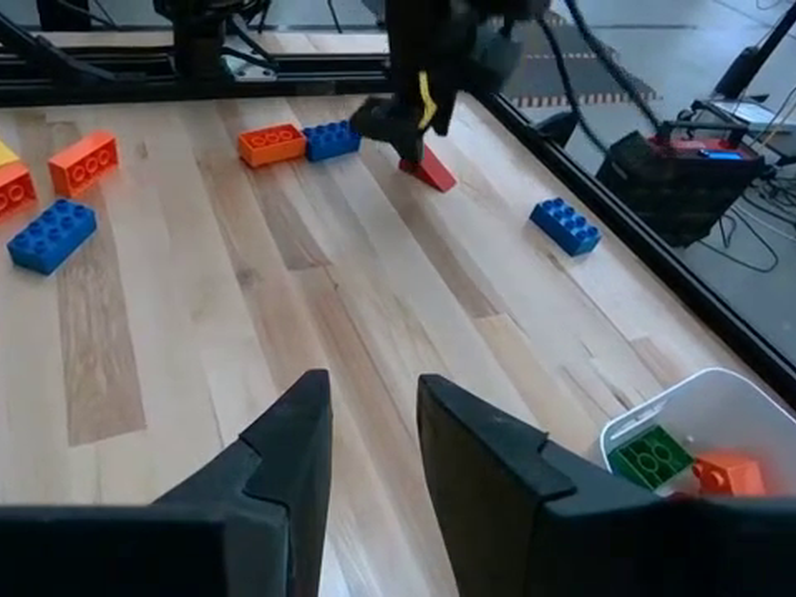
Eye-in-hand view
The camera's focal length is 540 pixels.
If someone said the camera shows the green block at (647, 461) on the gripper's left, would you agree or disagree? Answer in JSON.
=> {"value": "disagree"}
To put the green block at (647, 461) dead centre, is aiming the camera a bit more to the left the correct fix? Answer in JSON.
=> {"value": "no"}
